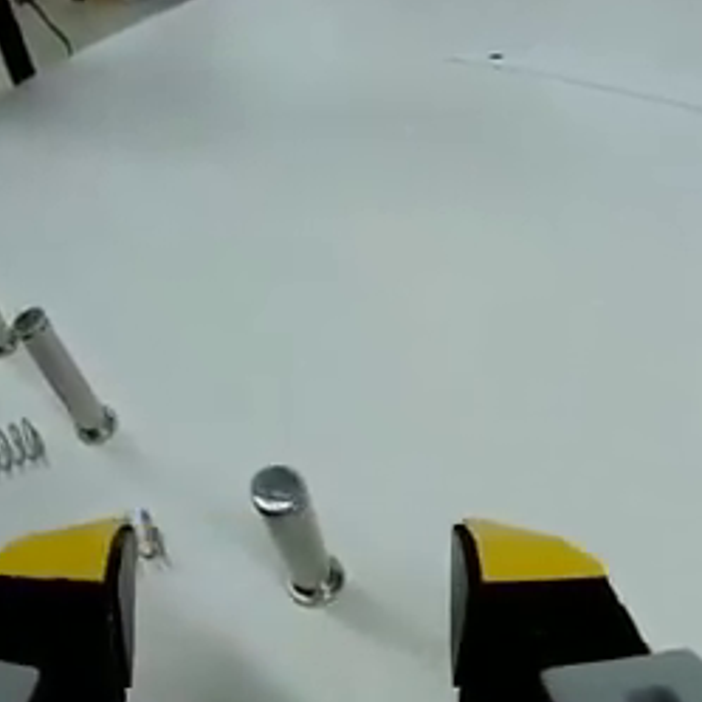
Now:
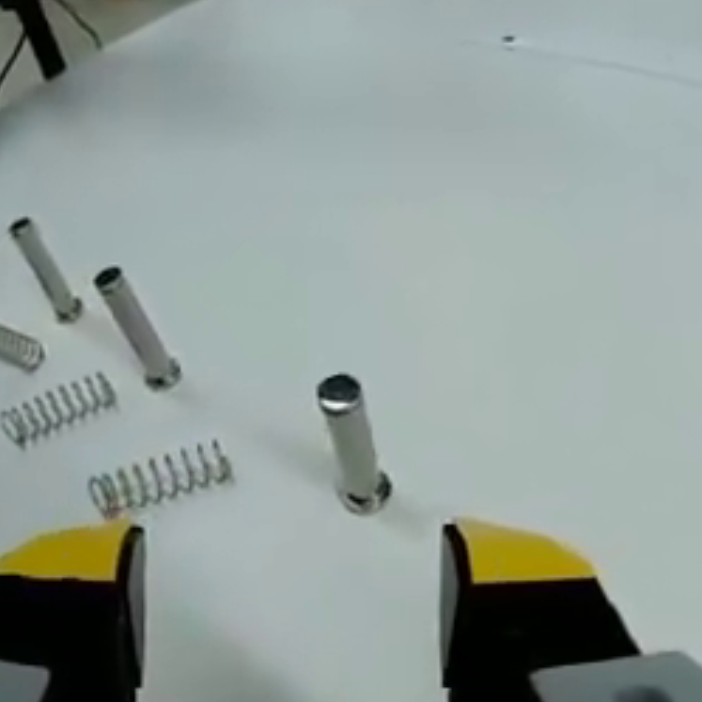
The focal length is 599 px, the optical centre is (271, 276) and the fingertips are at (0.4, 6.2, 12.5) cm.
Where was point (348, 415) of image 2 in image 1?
[290, 515]
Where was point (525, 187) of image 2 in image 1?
[513, 219]
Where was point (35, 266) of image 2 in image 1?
out of view
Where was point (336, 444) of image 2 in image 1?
[278, 542]
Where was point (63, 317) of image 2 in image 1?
out of view
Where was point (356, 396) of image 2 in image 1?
[298, 494]
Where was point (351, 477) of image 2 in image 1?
[297, 568]
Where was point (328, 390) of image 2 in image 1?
[264, 487]
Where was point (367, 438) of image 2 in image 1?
[314, 532]
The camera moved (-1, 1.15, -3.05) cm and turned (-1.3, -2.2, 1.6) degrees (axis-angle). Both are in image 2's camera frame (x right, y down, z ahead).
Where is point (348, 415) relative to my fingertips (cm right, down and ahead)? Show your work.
Same point in image 1: (290, 515)
Lens distortion: too large to triangulate
Estimated depth ≈ 15.1 cm
Right of the camera = (x - centre x) * depth / focal length = (348 - 271) * 15.1 / 599 = 1.9 cm
Down from the camera = (y - centre y) * depth / focal length = (415 - 276) * 15.1 / 599 = 3.5 cm
Offset = (right, down, depth) - fingertips = (1.9, 3.5, 15.1) - (0.4, 6.2, 12.5) = (1.5, -2.7, 2.6) cm
Between the fingers? no
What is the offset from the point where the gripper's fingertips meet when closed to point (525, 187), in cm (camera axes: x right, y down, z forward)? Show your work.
Same point in image 1: (513, 219)
Lens distortion: too large to triangulate
Estimated depth ≈ 29.0 cm
Right of the camera ≈ 13.2 cm
Down from the camera ≈ -4.6 cm
Offset = (right, down, depth) - fingertips = (13.2, -4.6, 29.0) - (0.4, 6.2, 12.5) = (12.8, -10.8, 16.5) cm
Between the fingers? no
